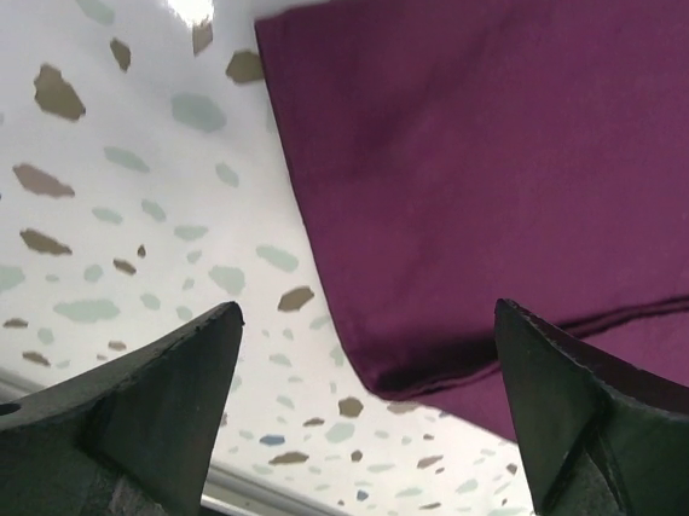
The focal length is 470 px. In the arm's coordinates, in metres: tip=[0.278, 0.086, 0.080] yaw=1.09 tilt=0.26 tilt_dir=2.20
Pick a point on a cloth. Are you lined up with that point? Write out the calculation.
Cloth: at (544, 135)
Spot straight below the gripper: (355, 200)
Error right in the image ≈ 0.080 m
Error up in the image ≈ 0.027 m
Image right, in the arm's axes = (cos(yaw), sin(yaw)) = (cos(1.09), sin(1.09)) = (0.462, 0.887)
Image up, in the arm's axes = (-sin(yaw), cos(yaw)) = (-0.887, 0.462)
Move = error right × image right + error up × image up = 0.080 × (0.462, 0.887) + 0.027 × (-0.887, 0.462) = (0.013, 0.083) m
Goal = tip + move = (0.278, 0.086) + (0.013, 0.083) = (0.291, 0.169) m
Length of the move = √(0.013² + 0.083²) = 0.084 m
Lined up (within 0.02 m)? 0.084 ≥ 0.02, so no
